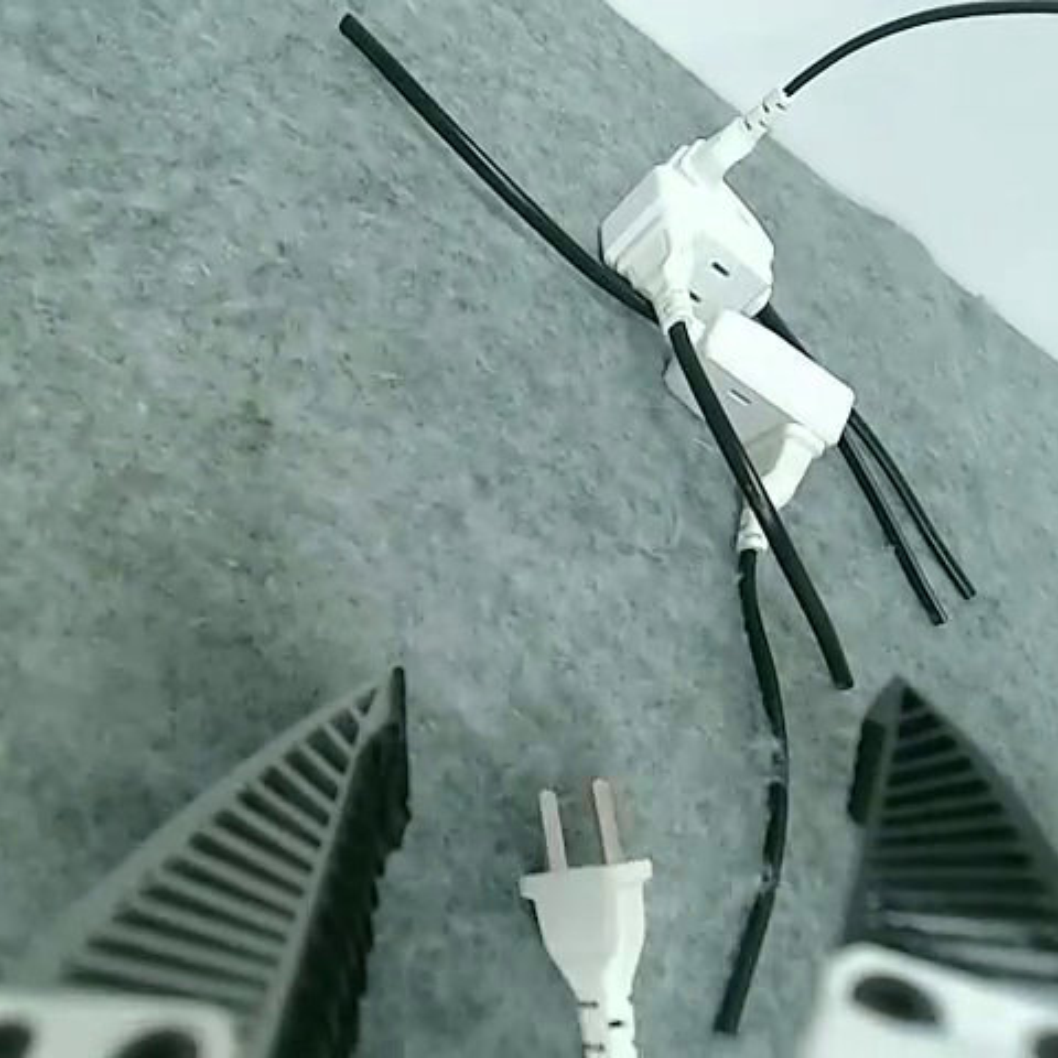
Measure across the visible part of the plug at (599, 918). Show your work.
Physical span ≈ 1.9 cm
Opposite edges: (534, 913), (644, 922)
Apparent span = √((644 − 534)² + (922 − 913)²) = 110 px
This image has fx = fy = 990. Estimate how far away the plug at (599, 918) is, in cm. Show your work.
Depth = focal length × physical span ÷ apparent span = 990 × 1.9 ÷ 110 = 17.1 cm
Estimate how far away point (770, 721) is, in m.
0.218
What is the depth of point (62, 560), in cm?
15.1
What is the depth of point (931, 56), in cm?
34.9
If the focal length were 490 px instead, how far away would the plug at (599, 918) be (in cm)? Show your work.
Depth = focal length × physical span ÷ apparent span = 490 × 1.9 ÷ 110 = 8.5 cm
